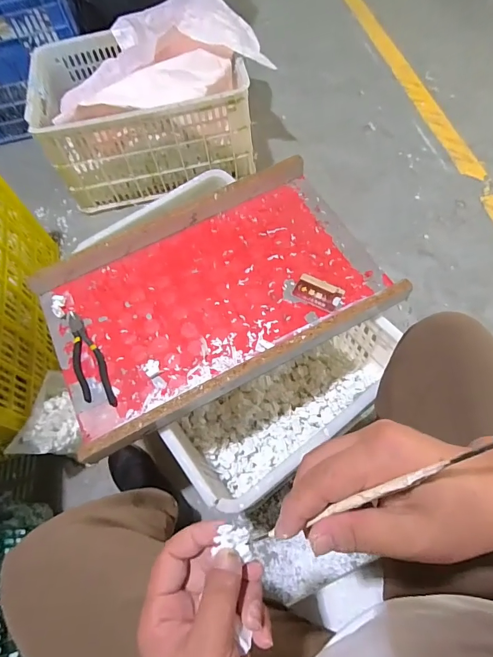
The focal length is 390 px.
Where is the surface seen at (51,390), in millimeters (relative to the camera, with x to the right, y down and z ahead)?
(-445, 141, 897)

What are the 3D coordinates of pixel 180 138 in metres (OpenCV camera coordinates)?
(-0.186, -0.536, 1.107)

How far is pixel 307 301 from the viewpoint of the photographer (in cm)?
71.4

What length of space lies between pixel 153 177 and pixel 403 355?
972 mm

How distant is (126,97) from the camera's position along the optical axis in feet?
3.35

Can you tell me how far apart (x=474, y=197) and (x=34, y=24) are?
56.55 inches

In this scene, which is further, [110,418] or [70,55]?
[70,55]

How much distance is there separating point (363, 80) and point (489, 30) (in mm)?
542

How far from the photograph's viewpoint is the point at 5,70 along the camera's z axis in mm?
1265

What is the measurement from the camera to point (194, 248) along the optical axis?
31.02 inches

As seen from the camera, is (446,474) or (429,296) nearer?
(446,474)

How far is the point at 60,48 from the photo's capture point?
1198mm

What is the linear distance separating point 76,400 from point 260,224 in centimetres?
47.9

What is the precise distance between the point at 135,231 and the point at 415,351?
0.56 m

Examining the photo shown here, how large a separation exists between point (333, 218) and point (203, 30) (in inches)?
26.53

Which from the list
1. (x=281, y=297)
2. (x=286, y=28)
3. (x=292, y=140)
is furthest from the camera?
(x=286, y=28)

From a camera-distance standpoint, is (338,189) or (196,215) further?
(338,189)

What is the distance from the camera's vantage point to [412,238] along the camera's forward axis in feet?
3.74

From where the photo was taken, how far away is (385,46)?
151.6 cm

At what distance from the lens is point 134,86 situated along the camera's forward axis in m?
1.02

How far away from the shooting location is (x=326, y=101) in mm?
1429

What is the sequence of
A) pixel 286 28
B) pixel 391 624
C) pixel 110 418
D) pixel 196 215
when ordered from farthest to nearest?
1. pixel 286 28
2. pixel 196 215
3. pixel 110 418
4. pixel 391 624

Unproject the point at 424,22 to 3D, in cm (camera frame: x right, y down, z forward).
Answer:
(70.4, -121.0, 155.2)
